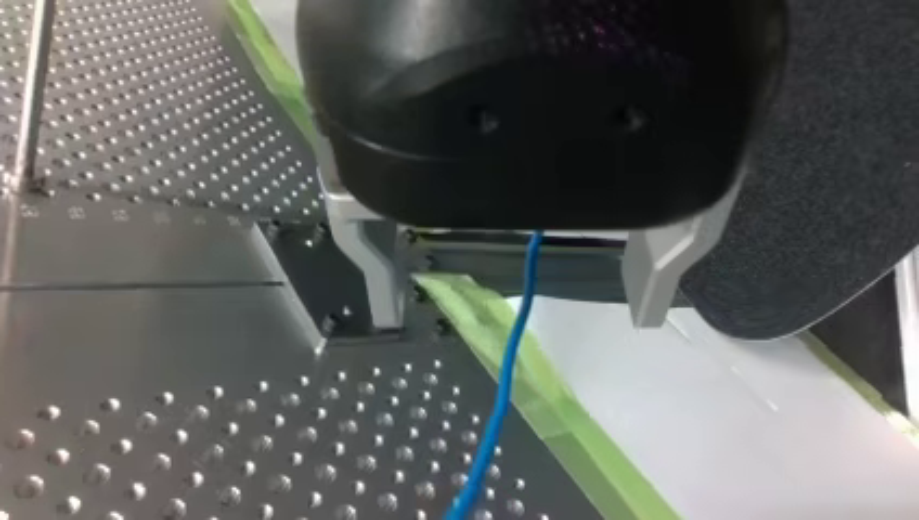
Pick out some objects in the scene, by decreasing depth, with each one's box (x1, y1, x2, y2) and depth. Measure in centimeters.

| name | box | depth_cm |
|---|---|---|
| dark gray fabric pad | [683, 0, 919, 338] | 54.0 |
| perforated metal plate | [37, 0, 323, 221] | 44.8 |
| metal rod | [7, 0, 56, 191] | 32.2 |
| perforated metal plate | [0, 288, 598, 520] | 25.3 |

